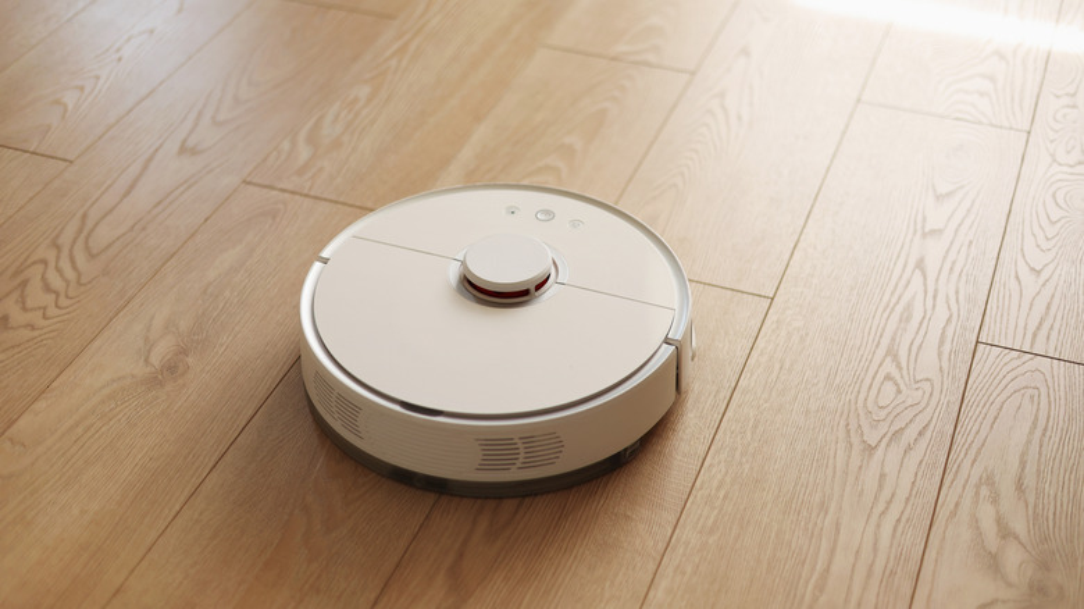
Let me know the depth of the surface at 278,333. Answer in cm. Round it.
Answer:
approx. 172 cm
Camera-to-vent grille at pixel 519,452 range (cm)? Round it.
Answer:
approx. 149 cm
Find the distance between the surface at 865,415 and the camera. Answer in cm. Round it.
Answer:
approx. 161 cm
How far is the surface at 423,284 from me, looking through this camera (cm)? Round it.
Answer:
approx. 159 cm
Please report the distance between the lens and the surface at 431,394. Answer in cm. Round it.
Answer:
approx. 149 cm
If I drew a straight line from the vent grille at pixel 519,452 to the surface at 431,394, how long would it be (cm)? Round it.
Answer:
approx. 9 cm
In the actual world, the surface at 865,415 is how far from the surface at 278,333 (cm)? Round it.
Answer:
approx. 57 cm
